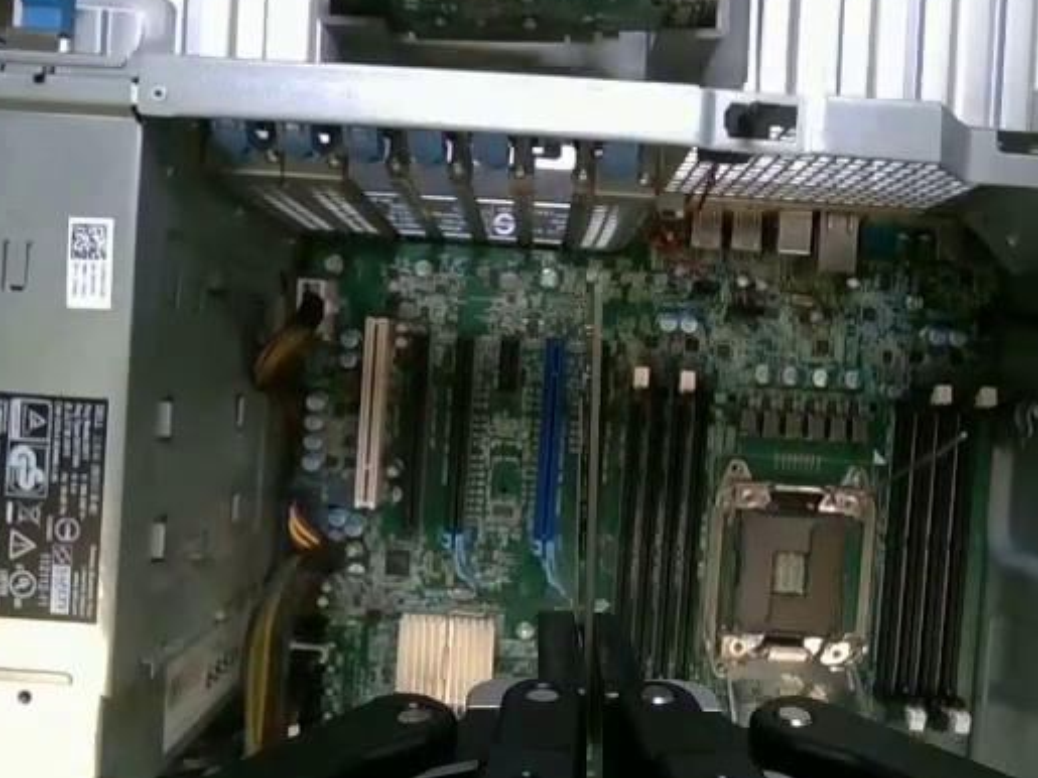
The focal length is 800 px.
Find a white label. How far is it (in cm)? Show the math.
Position in the image: (89, 252)
Endpoints: (88, 309), (91, 219)
Size in the image = sqrt((91 - 88)^2 + (309 - 219)^2) = 90 px
Physical size ≈ 2.6 cm
Depth = focal length * physical size / size in the image = 800 * 2.6 / 90 = 23.1 cm
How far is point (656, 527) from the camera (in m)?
0.367
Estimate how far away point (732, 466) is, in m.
0.366
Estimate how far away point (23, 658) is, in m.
0.226
